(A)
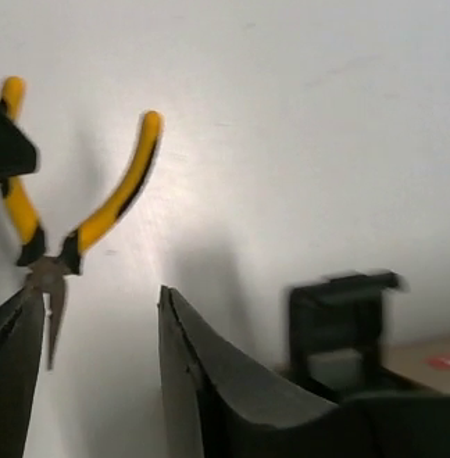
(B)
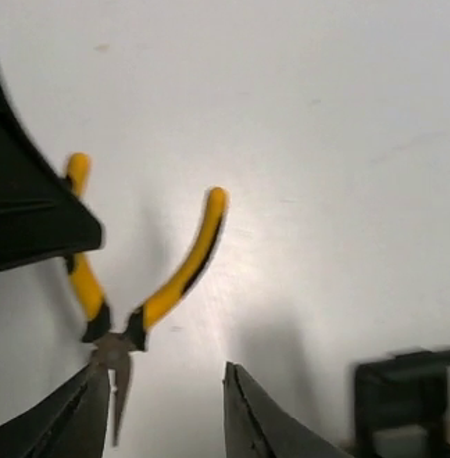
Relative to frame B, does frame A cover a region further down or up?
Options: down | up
down
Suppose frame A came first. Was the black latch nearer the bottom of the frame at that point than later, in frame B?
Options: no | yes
no
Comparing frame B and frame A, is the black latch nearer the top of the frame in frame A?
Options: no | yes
yes
